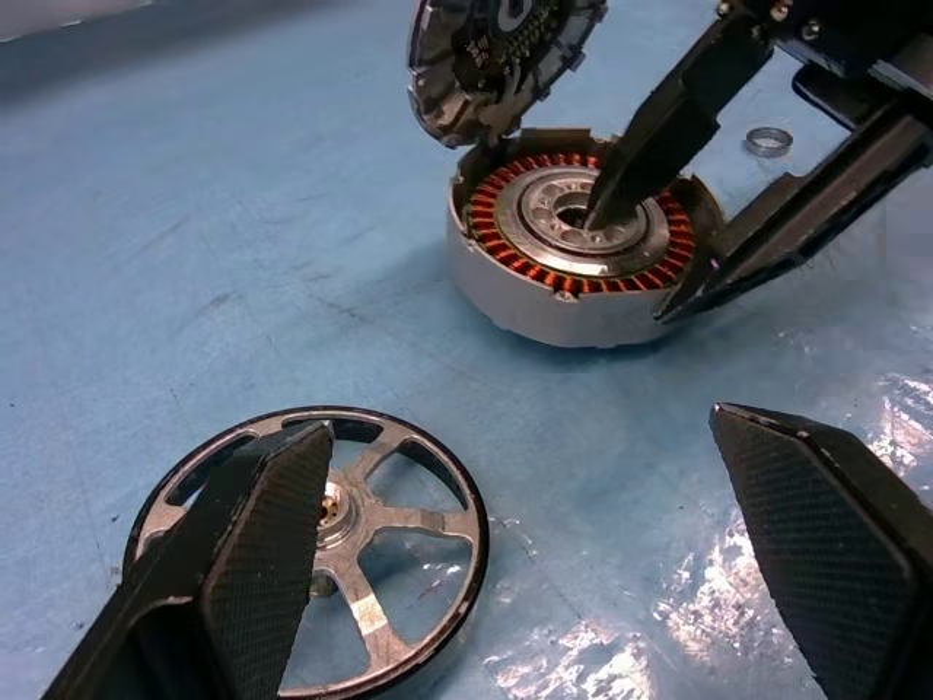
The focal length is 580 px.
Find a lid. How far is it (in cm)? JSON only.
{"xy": [484, 57], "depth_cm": 17.7}
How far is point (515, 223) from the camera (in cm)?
20.7
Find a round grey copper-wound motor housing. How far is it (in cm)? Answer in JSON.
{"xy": [522, 305], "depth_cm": 19.6}
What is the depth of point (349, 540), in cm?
15.0
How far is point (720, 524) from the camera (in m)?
0.165
